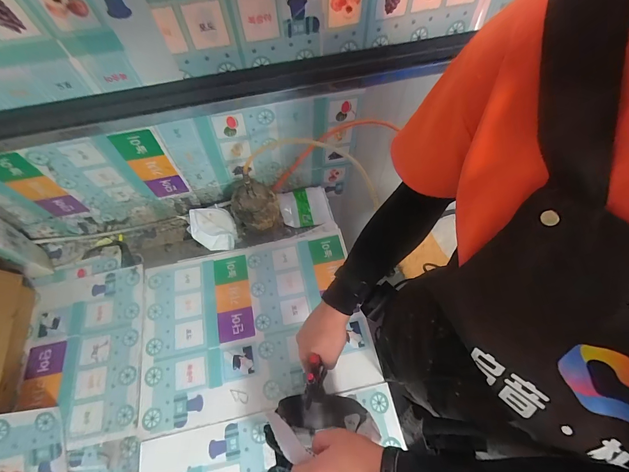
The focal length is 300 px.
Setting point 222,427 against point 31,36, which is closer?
point 31,36

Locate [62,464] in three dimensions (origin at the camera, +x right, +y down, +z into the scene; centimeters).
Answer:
(-50.8, 46.0, 59.9)

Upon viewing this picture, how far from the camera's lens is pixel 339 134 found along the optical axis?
0.752 m

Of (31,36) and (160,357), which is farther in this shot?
(160,357)

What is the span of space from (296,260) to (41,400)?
650 mm

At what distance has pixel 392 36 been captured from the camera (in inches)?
22.89

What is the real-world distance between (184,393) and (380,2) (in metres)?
0.873

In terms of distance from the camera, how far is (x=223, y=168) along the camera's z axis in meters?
0.765

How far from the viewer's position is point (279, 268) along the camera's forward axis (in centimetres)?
77.7

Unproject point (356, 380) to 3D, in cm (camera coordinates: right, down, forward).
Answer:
(9.4, 32.3, 66.4)

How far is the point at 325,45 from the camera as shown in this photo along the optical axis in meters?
0.545

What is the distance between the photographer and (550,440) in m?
0.288

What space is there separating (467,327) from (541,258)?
0.393 feet

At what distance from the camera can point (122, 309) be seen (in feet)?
2.459

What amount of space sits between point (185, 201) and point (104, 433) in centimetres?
56.1

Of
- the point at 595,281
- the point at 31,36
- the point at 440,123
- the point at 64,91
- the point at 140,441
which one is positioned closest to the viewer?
the point at 595,281

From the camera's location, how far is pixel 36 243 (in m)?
0.810

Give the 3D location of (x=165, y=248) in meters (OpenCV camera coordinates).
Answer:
(-0.409, 0.034, 0.817)

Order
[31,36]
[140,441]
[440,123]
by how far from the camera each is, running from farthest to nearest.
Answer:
[140,441]
[31,36]
[440,123]

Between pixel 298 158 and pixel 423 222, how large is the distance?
402 mm

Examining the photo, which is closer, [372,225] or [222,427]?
[372,225]

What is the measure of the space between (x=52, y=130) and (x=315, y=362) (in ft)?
2.165

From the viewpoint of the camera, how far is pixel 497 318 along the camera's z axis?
0.306 m
